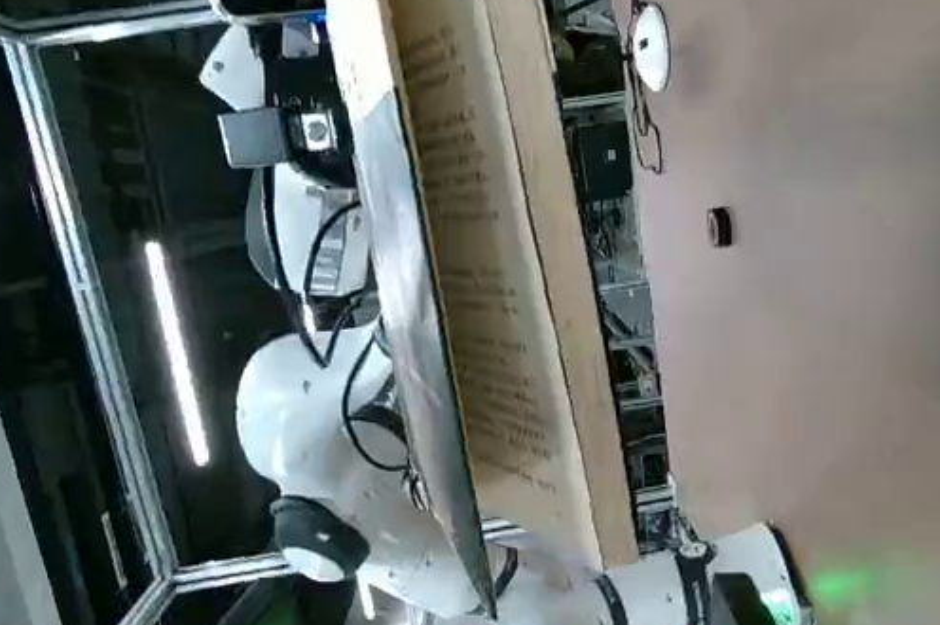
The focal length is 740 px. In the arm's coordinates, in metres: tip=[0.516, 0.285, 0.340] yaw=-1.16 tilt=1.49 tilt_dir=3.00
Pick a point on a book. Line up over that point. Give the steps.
Book: at (436, 25)
Going straight down, the gripper lands: right of the image
Error right in the image ≈ -0.163 m
Error up in the image ≈ 0.001 m
Image right, in the arm's axes = (cos(yaw), sin(yaw)) = (cos(-1.16), sin(-1.16)) = (0.399, -0.917)
Image up, in the arm's axes = (-sin(yaw), cos(yaw)) = (0.917, 0.399)
Move = error right * image right + error up * image up = -0.163 * (0.399, -0.917) + 0.001 * (0.917, 0.399) = (-0.064, 0.150) m
Goal = tip + move = (0.516, 0.285) + (-0.064, 0.150) = (0.452, 0.435) m
Length of the move = sqrt((-0.064)^2 + 0.150^2) = 0.163 m
Lined up to begin with (within 0.02 m)? 0.163 >= 0.02, so no
